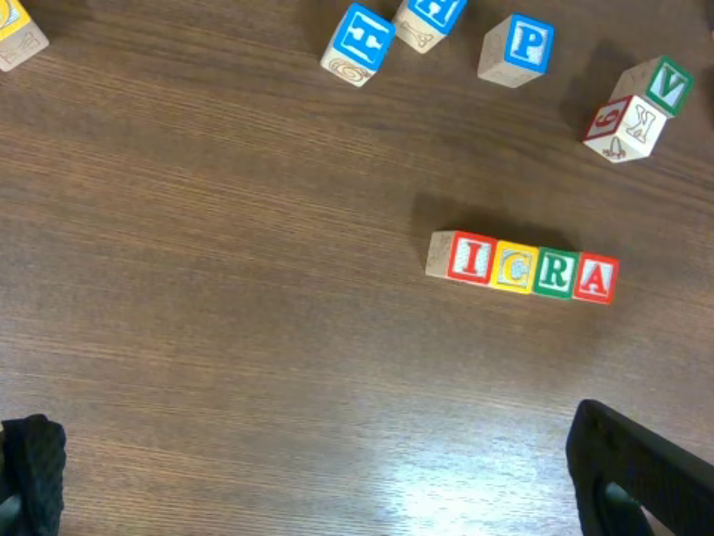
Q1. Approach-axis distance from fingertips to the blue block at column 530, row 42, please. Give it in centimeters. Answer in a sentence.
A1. Counting only the direction the gripper points, the blue block at column 530, row 42 is ahead of the jaw tips by 25.8 cm.

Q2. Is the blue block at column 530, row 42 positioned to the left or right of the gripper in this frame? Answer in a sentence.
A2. The blue block at column 530, row 42 lies to the gripper's right.

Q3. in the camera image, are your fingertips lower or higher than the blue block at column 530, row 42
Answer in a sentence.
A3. In the camera image, the fingertips appear lower than the blue block at column 530, row 42.

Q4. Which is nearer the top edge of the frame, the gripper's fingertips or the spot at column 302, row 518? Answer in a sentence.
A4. The gripper's fingertips are nearer the top of the frame than the spot at column 302, row 518.

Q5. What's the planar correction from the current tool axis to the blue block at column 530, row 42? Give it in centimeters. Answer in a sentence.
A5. Aligning the claw with the blue block at column 530, row 42 in the gripper's frame takes 14.2 cm to the right and 6.7 cm up.

